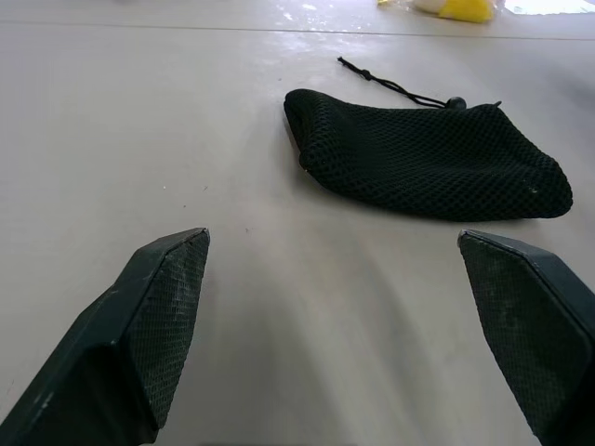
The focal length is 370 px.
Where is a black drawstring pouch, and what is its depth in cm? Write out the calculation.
Location: (449, 162)
Endpoints: (284, 110), (571, 193)
Apparent size = √((571 − 284)² + (193 − 110)²) = 299 px
Real size ≈ 15.0 cm
Distance = focal length × real size ÷ apparent size = 370 × 15.0 ÷ 299 = 18.6 cm
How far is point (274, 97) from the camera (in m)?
0.224
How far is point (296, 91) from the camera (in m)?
0.205
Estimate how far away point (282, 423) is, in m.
0.104
